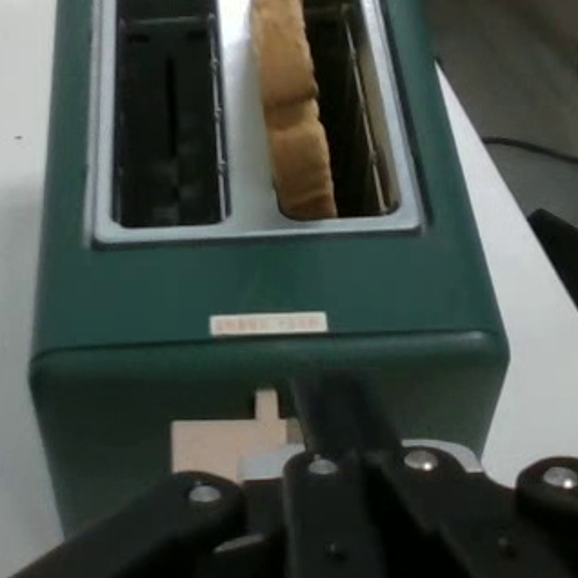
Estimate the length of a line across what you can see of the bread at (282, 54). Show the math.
Real size: about 1.5 cm
Opposite edges: (255, 59), (309, 50)
Size in the image = sqrt((309 - 255)^2 + (59 - 50)^2) = 55 px
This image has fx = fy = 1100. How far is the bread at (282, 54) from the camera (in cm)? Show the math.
Distance = focal length * real size / size in the image = 1100 * 1.5 / 55 = 30.0 cm
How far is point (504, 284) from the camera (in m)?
0.499
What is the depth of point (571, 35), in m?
1.569
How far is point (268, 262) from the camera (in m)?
0.307
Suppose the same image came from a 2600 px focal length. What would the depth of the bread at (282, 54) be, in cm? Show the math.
Distance = focal length * real size / size in the image = 2600 * 1.5 / 55 = 70.9 cm
